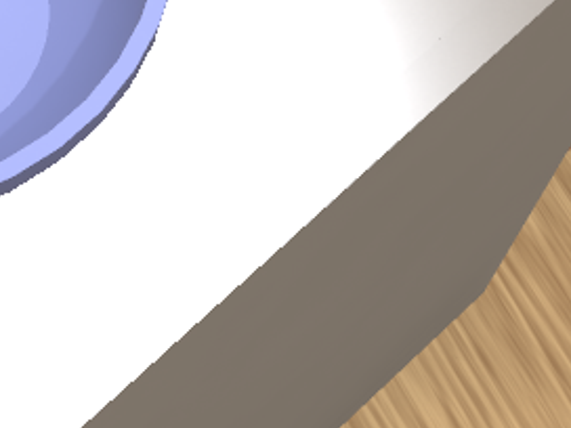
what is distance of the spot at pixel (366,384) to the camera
about 57.8 centimetres
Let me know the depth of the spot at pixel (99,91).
about 26.6 centimetres
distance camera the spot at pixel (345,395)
about 55.4 centimetres
